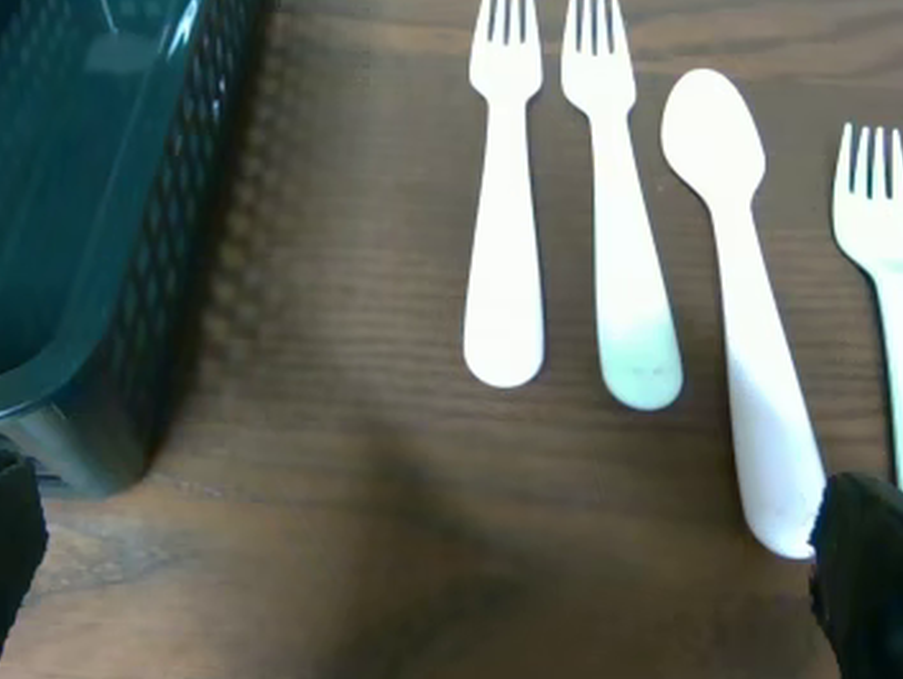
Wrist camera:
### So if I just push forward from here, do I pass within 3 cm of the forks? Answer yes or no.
No

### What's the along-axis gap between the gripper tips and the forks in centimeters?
About 16.5 cm along the axis.

